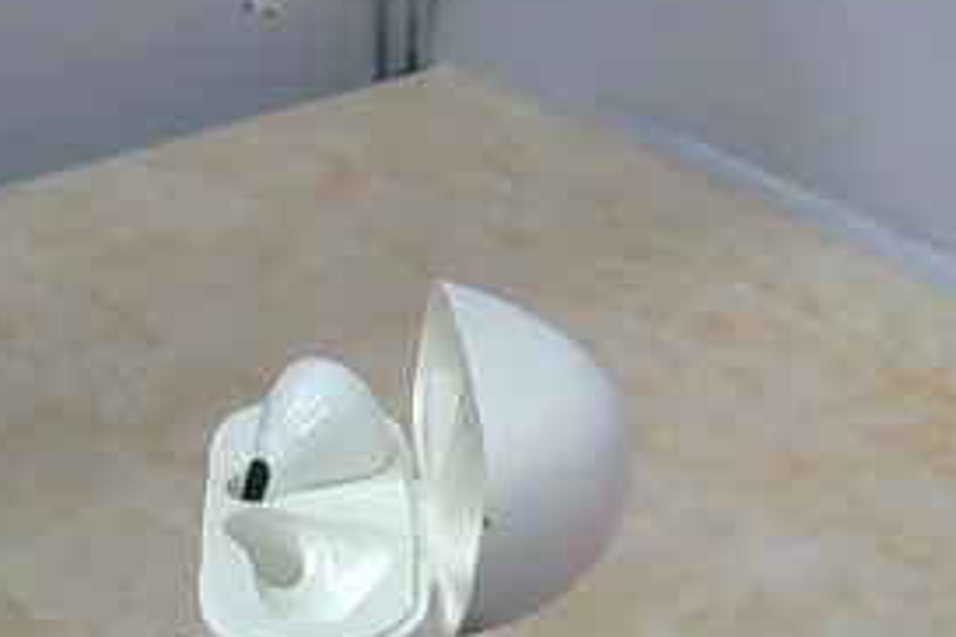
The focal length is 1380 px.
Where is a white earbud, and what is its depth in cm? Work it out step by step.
Position in the image: (320, 435)
Opposite edges: (255, 436), (379, 410)
Apparent span = sqrt((379 - 255)**2 + (436 - 410)**2) = 127 px
Actual span ~ 1.3 cm
Distance = focal length * actual span / apparent span = 1380 * 1.3 / 127 = 14.1 cm
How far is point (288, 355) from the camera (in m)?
0.600
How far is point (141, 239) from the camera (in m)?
0.688
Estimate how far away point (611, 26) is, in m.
0.795
